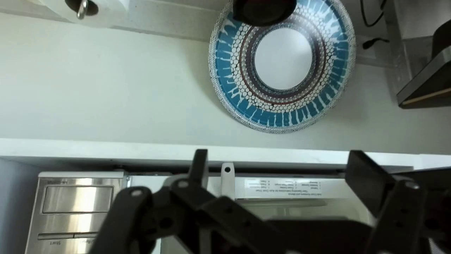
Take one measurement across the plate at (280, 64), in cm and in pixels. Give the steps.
Real size ≈ 42.8 cm
Edge pixels: (209, 66), (353, 66)
Apparent size = 353 - 209 = 144 px
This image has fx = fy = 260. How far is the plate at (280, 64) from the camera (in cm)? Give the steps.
Distance = focal length * real size / apparent size = 260 * 42.8 / 144 = 77.3 cm
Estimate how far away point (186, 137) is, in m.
0.708
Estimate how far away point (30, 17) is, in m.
0.678
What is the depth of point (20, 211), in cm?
32.1
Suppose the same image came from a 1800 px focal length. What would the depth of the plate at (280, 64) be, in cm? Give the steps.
Distance = focal length * real size / apparent size = 1800 * 42.8 / 144 = 535.0 cm
